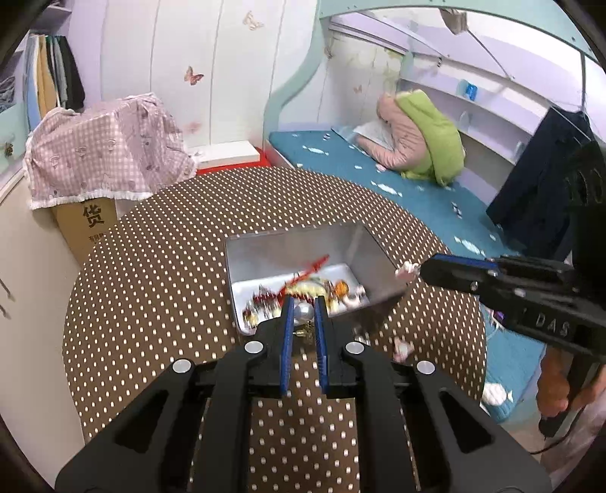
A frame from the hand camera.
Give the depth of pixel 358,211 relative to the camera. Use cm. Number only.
38.3
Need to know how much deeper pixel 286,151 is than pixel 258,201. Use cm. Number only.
91.8
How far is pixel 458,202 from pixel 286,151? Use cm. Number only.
108.2
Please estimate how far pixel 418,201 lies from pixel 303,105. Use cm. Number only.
104.7
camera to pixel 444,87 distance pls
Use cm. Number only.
119.4
